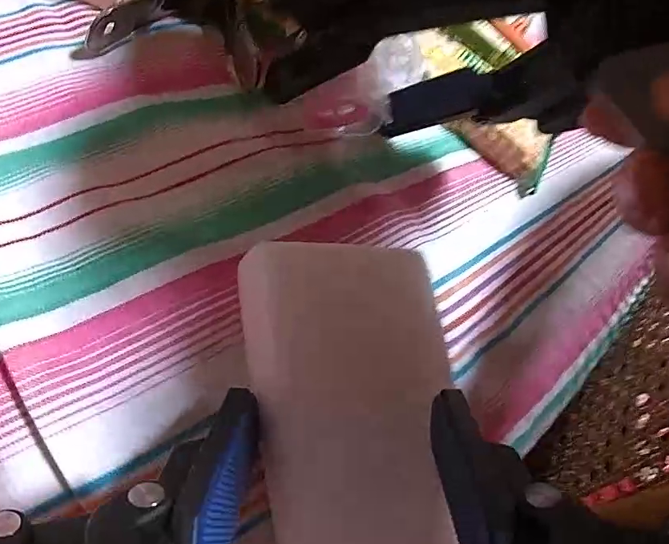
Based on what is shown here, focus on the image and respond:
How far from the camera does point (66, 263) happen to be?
0.130m

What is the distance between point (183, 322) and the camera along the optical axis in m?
0.140

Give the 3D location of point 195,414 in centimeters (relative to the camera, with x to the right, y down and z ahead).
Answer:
(-3.9, 4.0, 13.1)

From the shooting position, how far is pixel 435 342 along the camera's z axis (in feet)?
0.492

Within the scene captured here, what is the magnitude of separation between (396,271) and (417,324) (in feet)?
0.059

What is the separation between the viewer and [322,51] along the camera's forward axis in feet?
0.483

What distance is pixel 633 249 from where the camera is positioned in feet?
0.906

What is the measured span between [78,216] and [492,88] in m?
0.148

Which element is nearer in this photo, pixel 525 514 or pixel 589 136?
pixel 525 514

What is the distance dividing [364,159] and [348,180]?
0.015 meters

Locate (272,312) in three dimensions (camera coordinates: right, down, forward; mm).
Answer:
(-17, 11, 133)

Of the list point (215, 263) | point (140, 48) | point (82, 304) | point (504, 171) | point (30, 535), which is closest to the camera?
point (30, 535)

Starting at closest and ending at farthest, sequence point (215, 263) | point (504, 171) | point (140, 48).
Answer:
point (215, 263) → point (140, 48) → point (504, 171)

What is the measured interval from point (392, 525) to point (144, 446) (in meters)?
0.072

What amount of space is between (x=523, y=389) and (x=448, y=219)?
7.9cm

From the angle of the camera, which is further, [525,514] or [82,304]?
[82,304]

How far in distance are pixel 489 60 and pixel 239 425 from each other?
0.768ft

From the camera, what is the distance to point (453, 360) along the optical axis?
0.588 feet

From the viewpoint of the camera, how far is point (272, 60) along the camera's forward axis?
0.628 feet

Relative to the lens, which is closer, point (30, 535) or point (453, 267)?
point (30, 535)

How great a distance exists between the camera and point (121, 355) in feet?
0.418

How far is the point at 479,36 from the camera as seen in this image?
24.4 cm

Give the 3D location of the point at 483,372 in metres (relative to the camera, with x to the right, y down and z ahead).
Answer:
(0.058, 0.040, 0.184)
